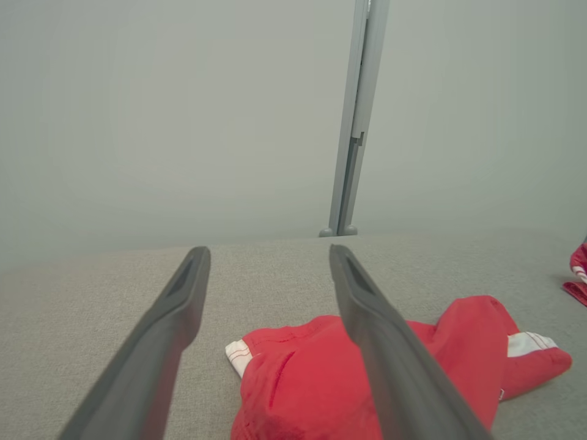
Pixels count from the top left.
**Question:** Give me the range from the camera to point x=409, y=54. (Unit: millimetres)
**Answer:** Roughly 716 millimeters

**Question:** I'd like the distance from the camera to point x=108, y=288. (Unit: millimetres)
**Answer:** Roughly 376 millimeters

**Question:** what is distance of point x=174, y=116 to the camera
(Unit: millimetres)
**Answer:** Roughly 644 millimeters

**Question:** Of point x=583, y=162 and point x=327, y=395, which is a longer way from the camera?
**Answer:** Point x=583, y=162

